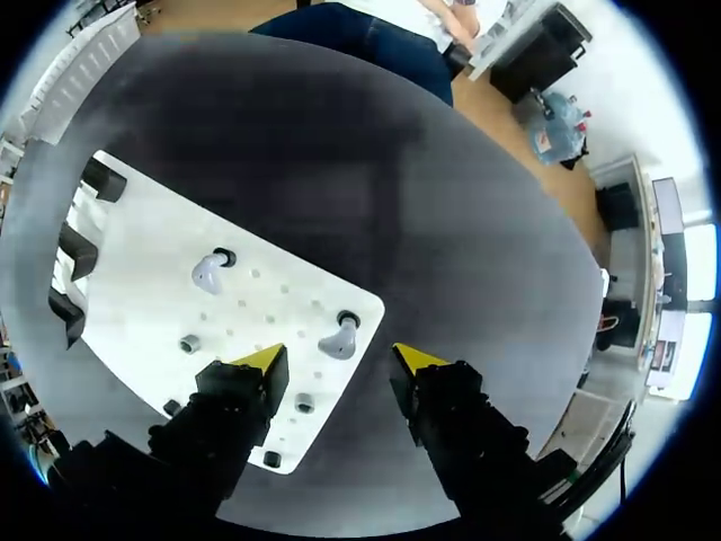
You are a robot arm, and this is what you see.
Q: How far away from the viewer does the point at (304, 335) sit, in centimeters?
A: 13.7
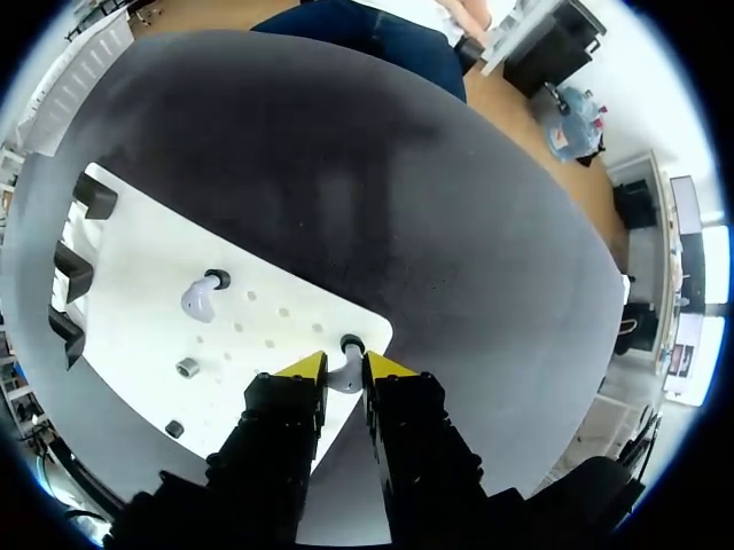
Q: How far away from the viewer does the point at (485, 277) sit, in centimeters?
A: 15.1
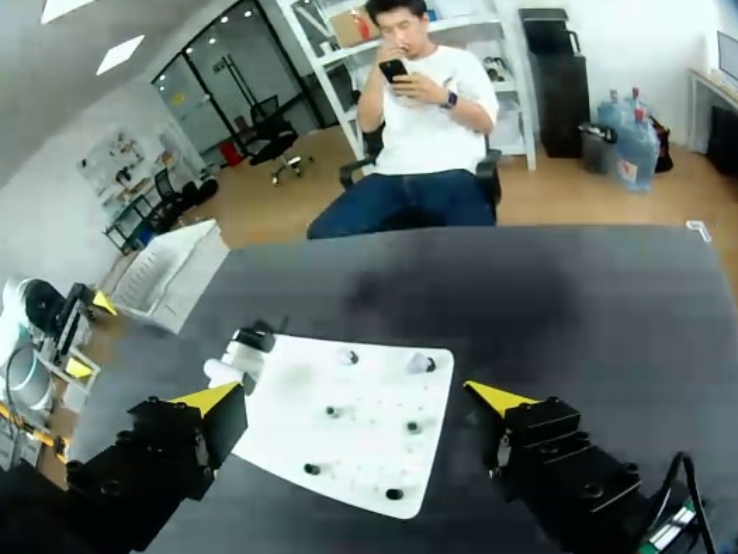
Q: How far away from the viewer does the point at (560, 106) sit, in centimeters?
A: 137.3
